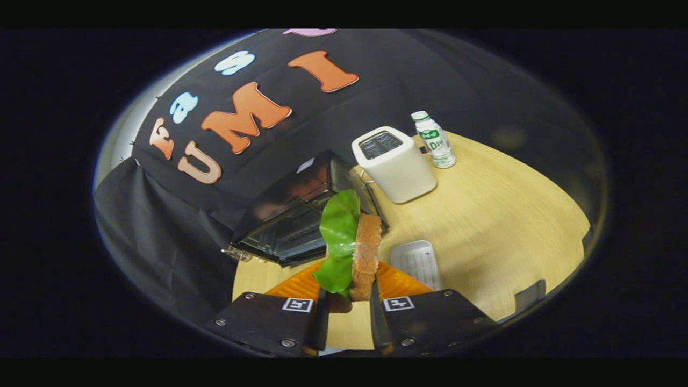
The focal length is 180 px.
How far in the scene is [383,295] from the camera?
0.265ft

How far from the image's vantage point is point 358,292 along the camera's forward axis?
0.096 metres

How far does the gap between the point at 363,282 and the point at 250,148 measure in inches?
32.74

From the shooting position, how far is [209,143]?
63.2 cm

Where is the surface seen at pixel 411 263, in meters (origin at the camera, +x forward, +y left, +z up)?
(0.271, -0.109, -0.123)

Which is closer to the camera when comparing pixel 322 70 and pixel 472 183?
pixel 472 183

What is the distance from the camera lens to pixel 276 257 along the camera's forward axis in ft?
1.513

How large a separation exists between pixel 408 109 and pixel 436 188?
49.0cm

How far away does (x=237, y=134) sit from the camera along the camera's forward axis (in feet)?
2.065

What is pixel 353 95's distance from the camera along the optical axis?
22.78 inches

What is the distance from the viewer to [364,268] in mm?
98

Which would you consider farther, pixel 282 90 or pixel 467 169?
pixel 282 90

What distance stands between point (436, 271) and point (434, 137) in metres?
0.309

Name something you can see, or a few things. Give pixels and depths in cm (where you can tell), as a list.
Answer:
- worktop [500, 226]
- orange plate [398, 282]: 9.4 cm
- toaster oven [293, 215]
- green label [434, 140]: 33.6 cm
- sandwich [351, 252]: 10.5 cm
- white slot toaster [395, 164]: 31.0 cm

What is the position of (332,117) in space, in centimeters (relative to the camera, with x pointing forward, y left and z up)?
(64.3, 6.3, 38.7)

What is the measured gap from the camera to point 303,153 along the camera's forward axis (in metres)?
0.751

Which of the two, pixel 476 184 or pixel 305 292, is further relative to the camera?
pixel 476 184

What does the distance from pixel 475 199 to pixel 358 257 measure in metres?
0.304
